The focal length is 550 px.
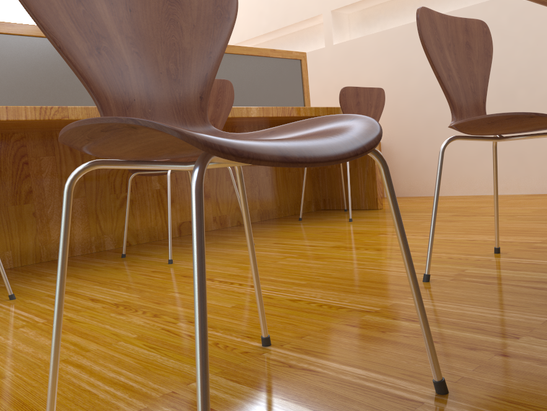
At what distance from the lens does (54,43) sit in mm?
723

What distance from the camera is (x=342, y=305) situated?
1248 mm

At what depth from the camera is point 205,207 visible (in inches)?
117

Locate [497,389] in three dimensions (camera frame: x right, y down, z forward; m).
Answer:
(0.31, 0.25, 0.75)

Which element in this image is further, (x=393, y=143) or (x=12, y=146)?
(x=393, y=143)

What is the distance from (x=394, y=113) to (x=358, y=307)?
3015 millimetres

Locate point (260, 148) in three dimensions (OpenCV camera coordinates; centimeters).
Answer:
(-1, -6, 55)

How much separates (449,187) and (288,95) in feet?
4.20

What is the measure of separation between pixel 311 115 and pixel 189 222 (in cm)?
85

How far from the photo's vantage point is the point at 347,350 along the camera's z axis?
0.96 metres

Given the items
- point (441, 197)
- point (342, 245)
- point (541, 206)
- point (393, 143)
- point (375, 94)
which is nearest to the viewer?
point (342, 245)

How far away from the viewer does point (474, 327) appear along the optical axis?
102 centimetres

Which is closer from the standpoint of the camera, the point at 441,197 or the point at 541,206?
the point at 541,206

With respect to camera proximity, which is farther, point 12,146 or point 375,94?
point 375,94

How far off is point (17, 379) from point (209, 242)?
1.57 metres

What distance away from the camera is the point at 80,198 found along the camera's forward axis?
2481 mm

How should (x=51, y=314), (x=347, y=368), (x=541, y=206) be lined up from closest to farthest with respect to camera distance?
(x=347, y=368) → (x=51, y=314) → (x=541, y=206)

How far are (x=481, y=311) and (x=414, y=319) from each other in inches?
5.5

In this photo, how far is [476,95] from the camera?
4.98ft

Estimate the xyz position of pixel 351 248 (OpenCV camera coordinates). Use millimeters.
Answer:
(284, 158, 1999)

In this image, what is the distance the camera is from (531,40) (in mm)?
3287

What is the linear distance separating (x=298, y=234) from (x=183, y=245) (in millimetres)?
524

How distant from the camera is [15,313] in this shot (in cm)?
146
